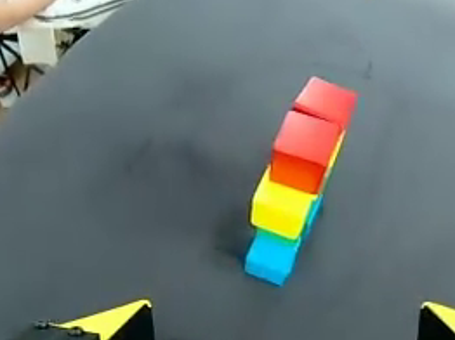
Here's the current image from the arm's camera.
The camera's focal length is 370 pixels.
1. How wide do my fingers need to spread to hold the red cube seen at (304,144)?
It's about 2.9 cm across.
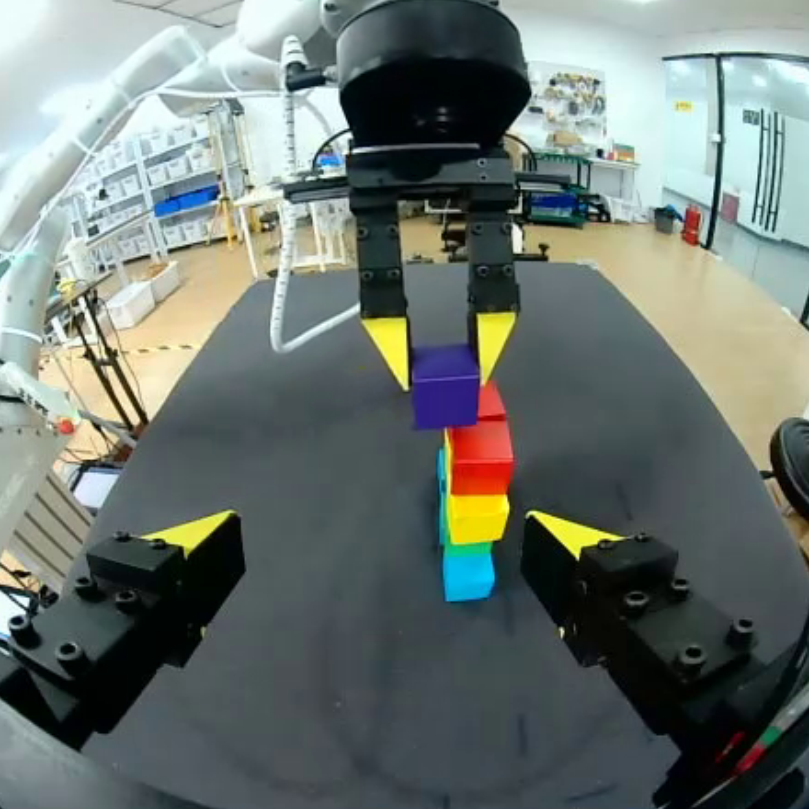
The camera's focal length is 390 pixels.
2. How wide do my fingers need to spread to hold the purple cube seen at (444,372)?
It's about 3.0 cm across.
